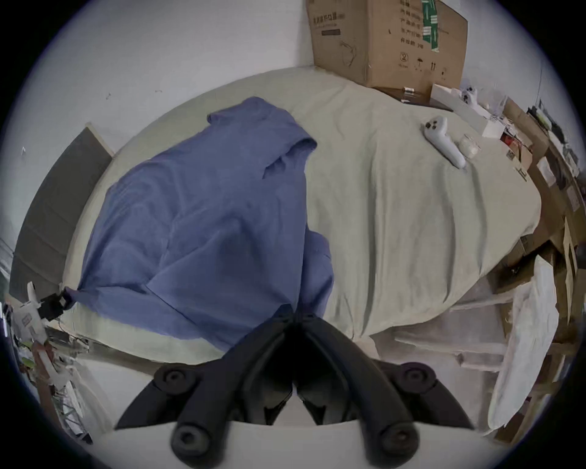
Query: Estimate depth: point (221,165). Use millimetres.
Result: 260 millimetres.
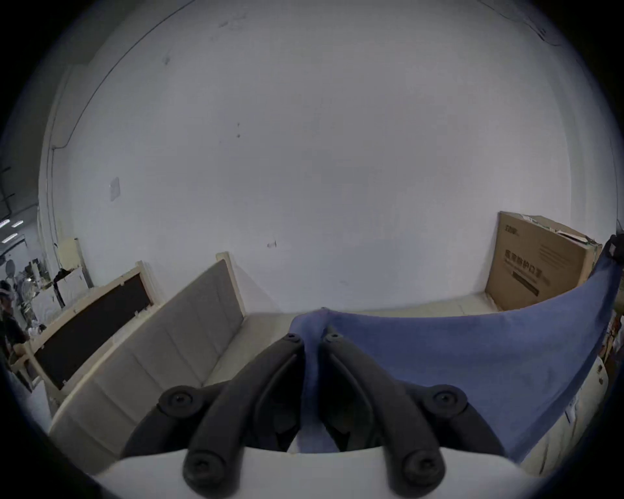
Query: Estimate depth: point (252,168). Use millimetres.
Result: 775 millimetres.
